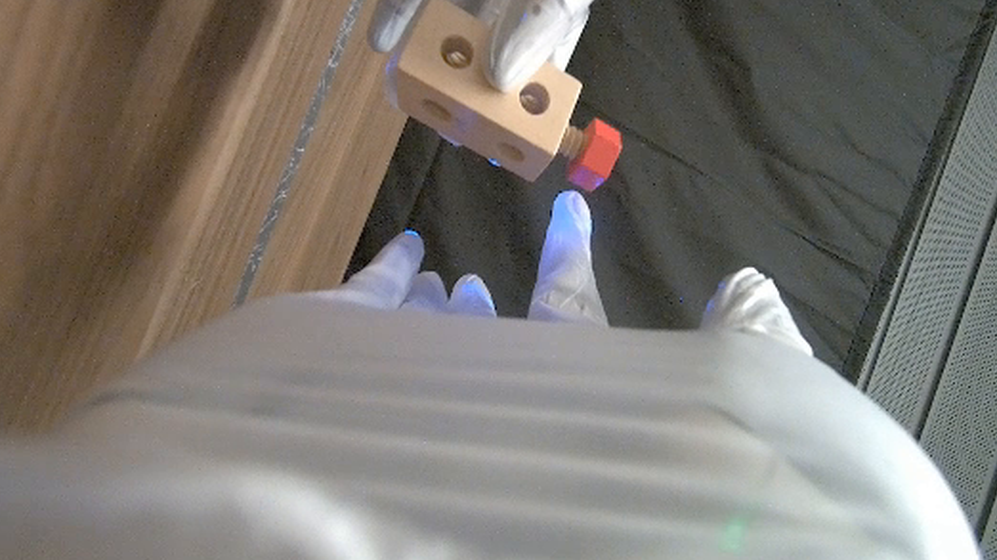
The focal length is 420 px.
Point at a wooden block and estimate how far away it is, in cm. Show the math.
Location: (509, 125)
Opposite edges: (405, 44), (560, 139)
Apparent span = sqrt((560 - 405)^2 + (139 - 44)^2) = 182 px
Actual span ≈ 6.3 cm
Depth = focal length * actual span / apparent span = 420 * 6.3 / 182 = 14.5 cm
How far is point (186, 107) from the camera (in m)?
0.21
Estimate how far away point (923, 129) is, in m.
0.72
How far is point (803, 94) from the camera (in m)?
0.69
